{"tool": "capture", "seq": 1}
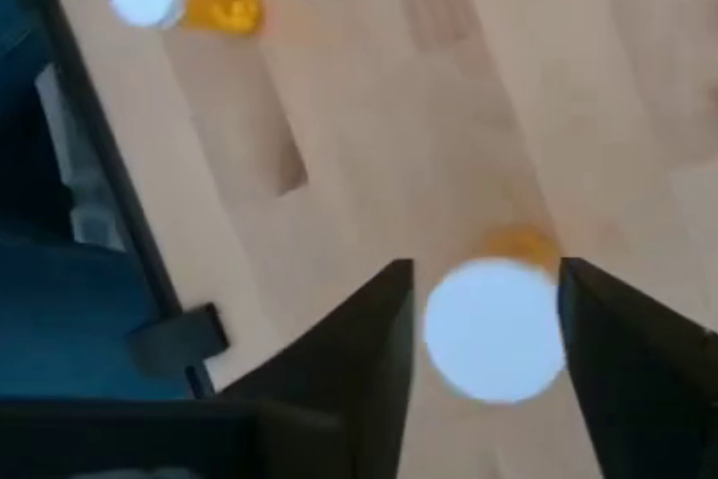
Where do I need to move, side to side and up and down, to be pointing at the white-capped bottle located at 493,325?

Approximately 0.3 in to the right and 1.8 in down.

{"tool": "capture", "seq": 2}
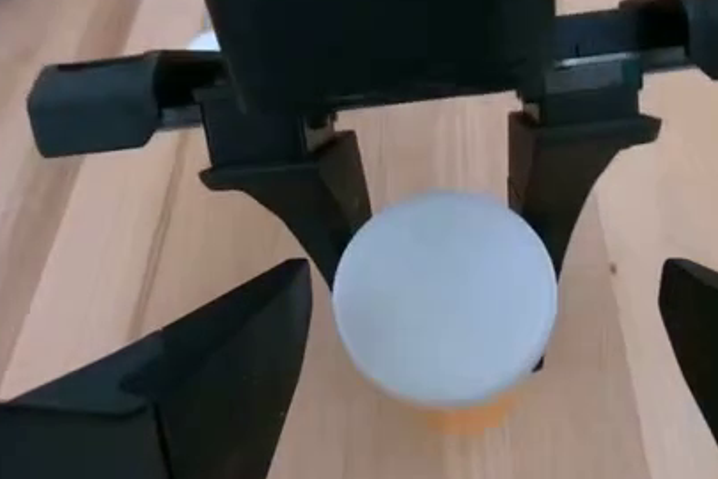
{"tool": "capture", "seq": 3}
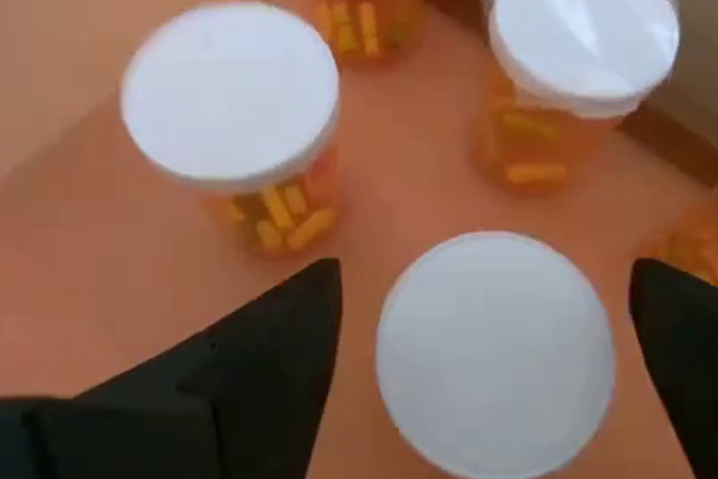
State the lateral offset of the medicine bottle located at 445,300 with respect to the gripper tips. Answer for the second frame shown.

Best guess: 0.3 in to the left.

